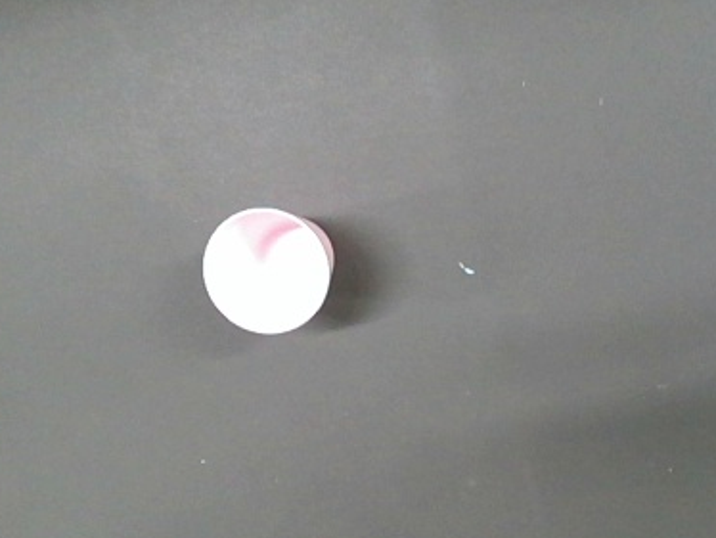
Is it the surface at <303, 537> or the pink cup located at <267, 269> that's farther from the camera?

surface at <303, 537>

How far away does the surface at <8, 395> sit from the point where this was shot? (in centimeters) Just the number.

57.8

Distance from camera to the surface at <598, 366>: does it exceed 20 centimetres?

yes

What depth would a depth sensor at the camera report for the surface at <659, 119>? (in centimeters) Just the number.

49.0

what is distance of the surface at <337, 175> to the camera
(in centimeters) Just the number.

52.5

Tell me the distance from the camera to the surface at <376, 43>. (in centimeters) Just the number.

51.0

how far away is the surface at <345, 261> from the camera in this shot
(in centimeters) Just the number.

53.2

